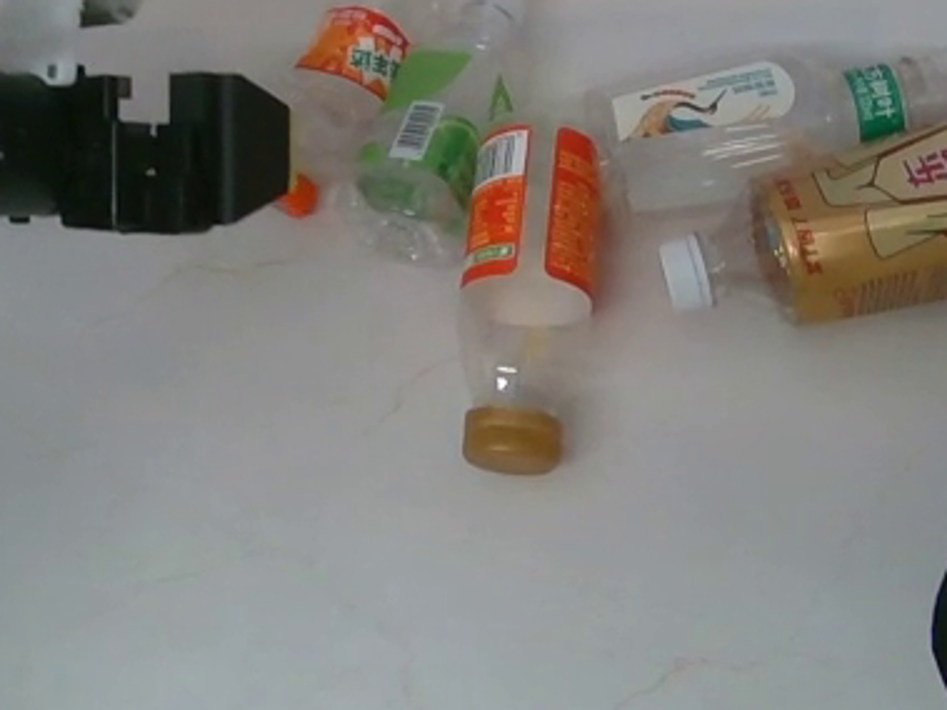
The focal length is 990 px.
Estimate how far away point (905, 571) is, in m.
0.360
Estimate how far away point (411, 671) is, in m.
0.390
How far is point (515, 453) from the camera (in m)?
0.391
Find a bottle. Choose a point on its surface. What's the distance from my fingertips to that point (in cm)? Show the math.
Where the fingertips would meet: at (456, 576), depth ≈ 9.4 cm
Bottle: at (528, 286), depth ≈ 41.1 cm
Forward = object depth − fingertip depth = 41.1 − 9.4 = 31.7 cm
Right of the fingertips ≈ 3.5 cm
Down from the fingertips ≈ -0.8 cm
Distance = √(forward² + right² + down²) = √(31.7² + 3.5² + (-0.8)²) = 31.9 cm
